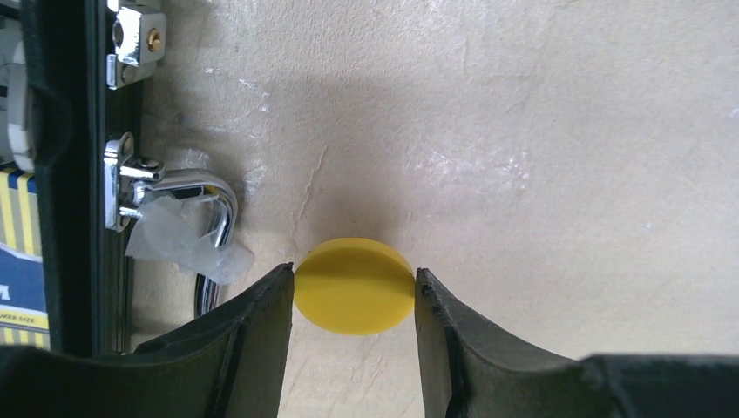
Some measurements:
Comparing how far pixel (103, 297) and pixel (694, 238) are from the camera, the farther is pixel (694, 238).
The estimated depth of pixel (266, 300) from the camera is 10.3 cm.
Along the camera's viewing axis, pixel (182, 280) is 17.2 cm out.
